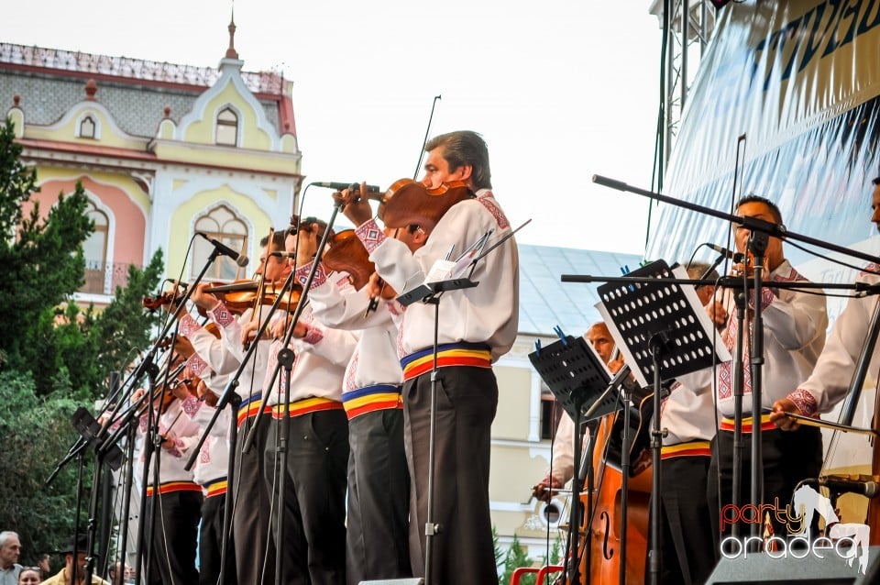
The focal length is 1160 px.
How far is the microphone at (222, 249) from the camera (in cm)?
600.0
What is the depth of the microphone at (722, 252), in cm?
455.5
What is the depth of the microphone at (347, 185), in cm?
462.5
